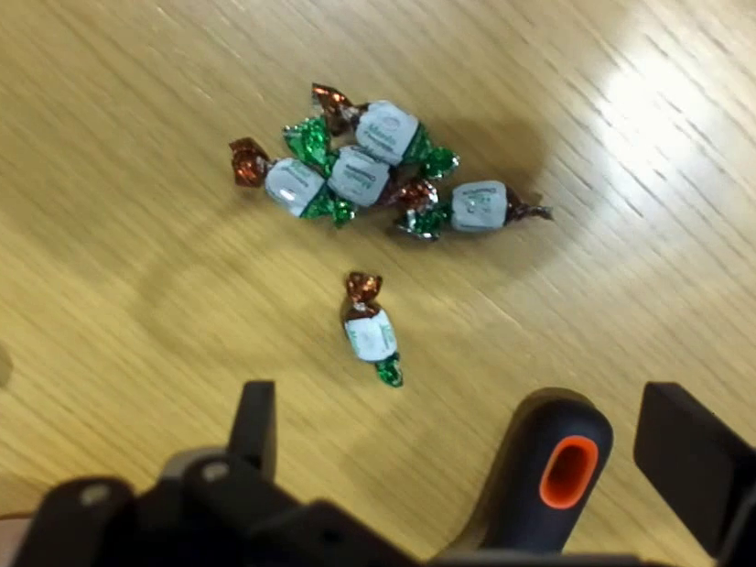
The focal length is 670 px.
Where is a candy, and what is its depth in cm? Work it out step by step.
Position in the image: (366, 319)
Edge pixels: (347, 335), (391, 325)
Span in pixels = sqrt((391 - 347)^2 + (335 - 325)^2) = 45 px
Physical span: about 2.0 cm
Depth = focal length * physical span / span in pixels = 670 * 2.0 / 45 = 29.8 cm
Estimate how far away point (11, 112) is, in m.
0.282
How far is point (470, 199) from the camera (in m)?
0.267
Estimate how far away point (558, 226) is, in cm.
27.9
